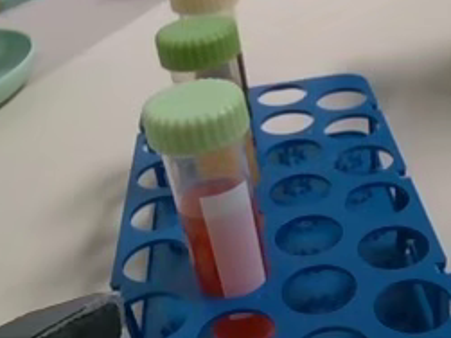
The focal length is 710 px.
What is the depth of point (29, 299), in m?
0.34
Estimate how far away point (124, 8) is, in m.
0.71
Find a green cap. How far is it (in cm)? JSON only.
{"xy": [198, 117], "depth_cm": 21.7}
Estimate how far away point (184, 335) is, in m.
0.25
